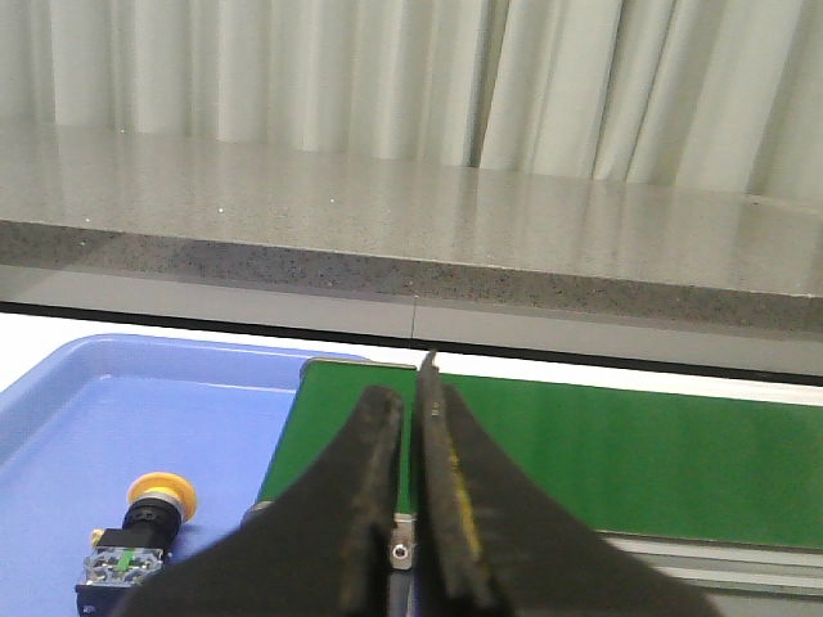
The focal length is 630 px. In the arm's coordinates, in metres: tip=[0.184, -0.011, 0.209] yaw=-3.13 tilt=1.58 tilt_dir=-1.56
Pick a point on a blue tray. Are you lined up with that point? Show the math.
Blue tray: pixel (116, 400)
Where the gripper would land if lowered straight down: below the image
Error right in the image ≈ -0.216 m
Error up in the image ≈ 0.339 m
Image right, in the arm's axes = (cos(yaw), sin(yaw)) = (cos(-3.13), sin(-3.13)) = (-1.000, -0.012)
Image up, in the arm's axes = (-sin(yaw), cos(yaw)) = (0.012, -1.000)
Move = error right × image right + error up × image up = -0.216 × (-1.000, -0.012) + 0.339 × (0.012, -1.000) = (0.220, -0.336) m
Target = tip + move = (0.184, -0.011) + (0.220, -0.336) = (0.404, -0.347) m
Length of the move = √(0.220² + (-0.336)²) = 0.402 m
Lined up (within 0.02 m)? 0.402 ≥ 0.02, so no
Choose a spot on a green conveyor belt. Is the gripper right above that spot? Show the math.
Green conveyor belt: pixel (617, 451)
Where the gripper would land if lowered straight down: below the image
Error right in the image ≈ 0.128 m
Error up in the image ≈ 0.215 m
Image right, in the arm's axes = (cos(yaw), sin(yaw)) = (cos(-3.13), sin(-3.13)) = (-1.000, -0.012)
Image up, in the arm's axes = (-sin(yaw), cos(yaw)) = (0.012, -1.000)
Move = error right × image right + error up × image up = 0.128 × (-1.000, -0.012) + 0.215 × (0.012, -1.000) = (-0.125, -0.217) m
Target = tip + move = (0.184, -0.011) + (-0.125, -0.217) = (0.059, -0.228) m
Length of the move = √((-0.125)² + (-0.217)²) = 0.250 m
Lined up (within 0.02 m)? 0.250 ≥ 0.02, so no
